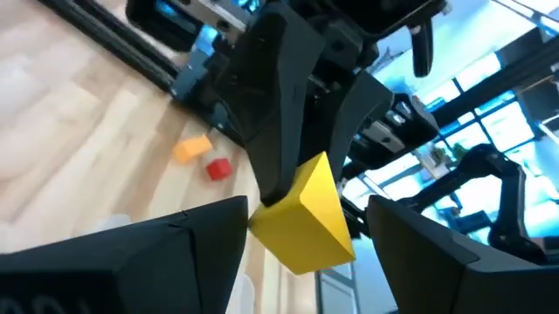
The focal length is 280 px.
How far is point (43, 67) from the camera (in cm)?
38.2
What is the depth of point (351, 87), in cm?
13.6
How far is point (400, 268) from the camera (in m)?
0.082
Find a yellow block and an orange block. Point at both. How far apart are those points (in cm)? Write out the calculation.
Yellow block: at (300, 227), depth ≈ 9.3 cm
Orange block: at (195, 146), depth ≈ 48.2 cm
Gap across the image ≈ 16.0 cm
Depth gap = 48.2 − 9.3 = 38.9 cm
Straight-line distance = √(gap across the image² + depth gap²) = √(16.0² + 38.9²) = 42.1 cm
